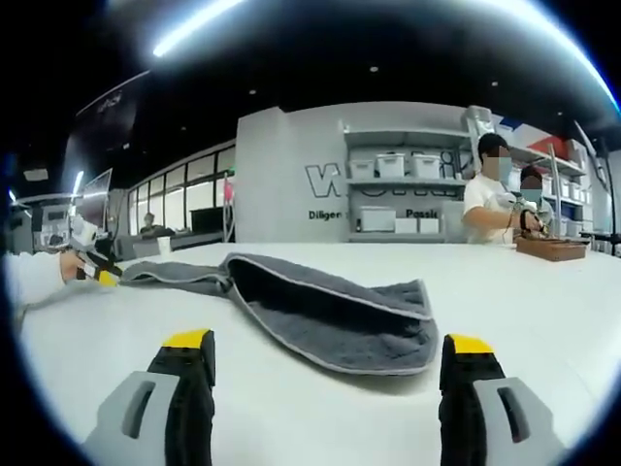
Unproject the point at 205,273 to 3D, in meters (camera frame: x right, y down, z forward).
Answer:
(-0.224, 0.059, 0.346)

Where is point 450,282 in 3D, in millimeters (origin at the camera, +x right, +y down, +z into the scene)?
(264, 82, 359)

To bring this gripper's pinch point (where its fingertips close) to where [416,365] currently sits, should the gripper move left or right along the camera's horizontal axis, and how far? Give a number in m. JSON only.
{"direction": "right", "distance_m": 0.064}

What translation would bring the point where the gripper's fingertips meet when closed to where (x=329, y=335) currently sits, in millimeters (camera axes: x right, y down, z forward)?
(-4, 42, 72)

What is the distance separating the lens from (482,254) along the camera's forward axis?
0.58 metres

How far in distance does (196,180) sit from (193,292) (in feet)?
15.45

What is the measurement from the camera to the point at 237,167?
2.83m

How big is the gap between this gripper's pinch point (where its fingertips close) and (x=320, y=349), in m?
0.07

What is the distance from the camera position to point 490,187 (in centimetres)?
87.6

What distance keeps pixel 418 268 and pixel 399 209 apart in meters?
2.21

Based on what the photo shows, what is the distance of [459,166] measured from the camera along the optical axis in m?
2.18

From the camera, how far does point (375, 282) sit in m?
0.40

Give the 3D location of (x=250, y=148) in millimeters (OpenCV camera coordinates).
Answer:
(-1085, -1433, 2763)

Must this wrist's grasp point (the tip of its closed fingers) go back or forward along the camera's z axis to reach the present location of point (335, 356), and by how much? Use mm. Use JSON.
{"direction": "forward", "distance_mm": 37}

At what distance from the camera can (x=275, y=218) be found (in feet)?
9.42

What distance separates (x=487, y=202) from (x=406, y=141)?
1.63 meters

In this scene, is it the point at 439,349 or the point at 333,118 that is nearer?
the point at 439,349

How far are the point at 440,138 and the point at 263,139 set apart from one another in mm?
2415

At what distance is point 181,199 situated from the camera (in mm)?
4129

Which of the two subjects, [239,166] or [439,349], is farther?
[239,166]

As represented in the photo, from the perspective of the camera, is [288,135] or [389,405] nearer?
[389,405]

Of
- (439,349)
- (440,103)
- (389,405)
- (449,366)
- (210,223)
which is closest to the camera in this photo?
(449,366)

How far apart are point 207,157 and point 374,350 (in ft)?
16.00

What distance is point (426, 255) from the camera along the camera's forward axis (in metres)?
0.64

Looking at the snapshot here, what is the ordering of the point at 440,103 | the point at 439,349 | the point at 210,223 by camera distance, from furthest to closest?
the point at 210,223 > the point at 440,103 > the point at 439,349

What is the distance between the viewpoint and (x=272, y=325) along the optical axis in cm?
21.9

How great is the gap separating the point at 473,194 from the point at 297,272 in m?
1.12
